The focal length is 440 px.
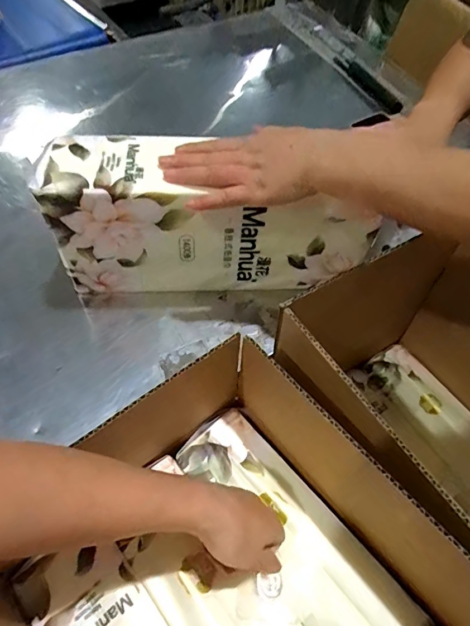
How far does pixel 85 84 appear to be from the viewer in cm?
84.7

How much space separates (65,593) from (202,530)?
0.171 metres

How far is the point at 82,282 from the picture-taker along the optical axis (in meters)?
0.513

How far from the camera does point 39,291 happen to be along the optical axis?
0.533 meters

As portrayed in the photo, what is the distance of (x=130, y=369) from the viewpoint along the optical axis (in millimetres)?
477

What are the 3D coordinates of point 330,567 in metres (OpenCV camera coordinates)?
(0.089, 0.237, 0.405)

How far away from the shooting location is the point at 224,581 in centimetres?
39.4

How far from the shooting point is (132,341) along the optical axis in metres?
0.494

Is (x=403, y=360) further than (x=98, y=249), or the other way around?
(x=403, y=360)

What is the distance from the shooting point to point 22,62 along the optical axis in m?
0.800

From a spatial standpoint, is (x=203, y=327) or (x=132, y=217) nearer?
(x=132, y=217)

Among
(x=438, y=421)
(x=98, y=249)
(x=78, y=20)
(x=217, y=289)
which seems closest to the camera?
(x=98, y=249)

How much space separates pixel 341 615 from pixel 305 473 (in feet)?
0.394

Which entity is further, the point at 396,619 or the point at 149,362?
the point at 149,362

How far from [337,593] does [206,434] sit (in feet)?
0.624

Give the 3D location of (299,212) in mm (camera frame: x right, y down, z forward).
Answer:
(64, -99, 429)

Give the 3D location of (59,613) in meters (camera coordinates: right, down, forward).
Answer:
(-0.151, 0.259, 0.375)

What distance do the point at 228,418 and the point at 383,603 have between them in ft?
0.723

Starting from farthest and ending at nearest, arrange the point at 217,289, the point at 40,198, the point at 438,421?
the point at 438,421 > the point at 217,289 > the point at 40,198

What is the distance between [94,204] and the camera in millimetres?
414

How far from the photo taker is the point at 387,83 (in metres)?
0.850

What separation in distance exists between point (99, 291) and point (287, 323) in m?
0.244

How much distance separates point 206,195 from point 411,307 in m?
0.372
